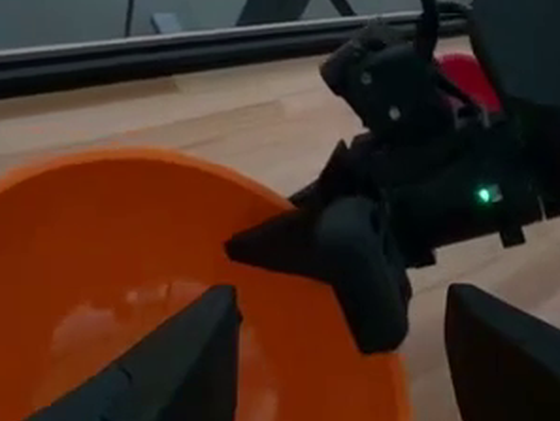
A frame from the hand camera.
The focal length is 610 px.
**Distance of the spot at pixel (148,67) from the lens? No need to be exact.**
approx. 0.44 m

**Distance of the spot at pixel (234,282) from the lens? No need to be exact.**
approx. 0.34 m

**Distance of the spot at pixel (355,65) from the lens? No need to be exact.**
approx. 0.25 m

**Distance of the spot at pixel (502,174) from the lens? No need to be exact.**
approx. 0.26 m

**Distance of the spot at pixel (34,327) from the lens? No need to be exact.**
approx. 0.30 m

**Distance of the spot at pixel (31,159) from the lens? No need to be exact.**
approx. 0.38 m

